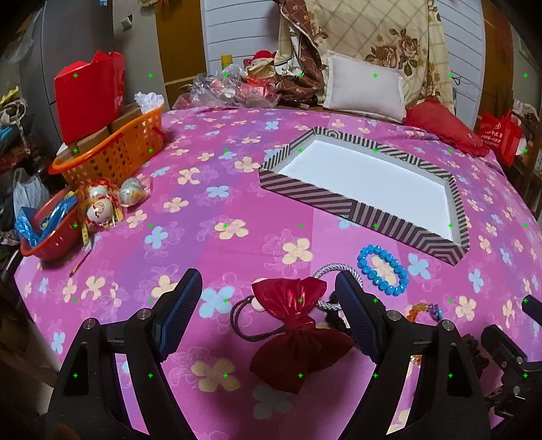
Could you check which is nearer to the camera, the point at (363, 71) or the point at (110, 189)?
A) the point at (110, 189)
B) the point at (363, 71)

A)

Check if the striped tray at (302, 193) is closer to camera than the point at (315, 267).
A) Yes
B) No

B)

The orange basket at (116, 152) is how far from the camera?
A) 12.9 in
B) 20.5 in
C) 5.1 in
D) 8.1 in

A)

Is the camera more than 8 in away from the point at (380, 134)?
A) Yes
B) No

A)

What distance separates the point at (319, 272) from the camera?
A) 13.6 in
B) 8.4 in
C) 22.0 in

B)

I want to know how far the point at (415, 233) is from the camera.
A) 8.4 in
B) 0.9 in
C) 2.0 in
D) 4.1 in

A)

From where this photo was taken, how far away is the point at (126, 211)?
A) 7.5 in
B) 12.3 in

B)

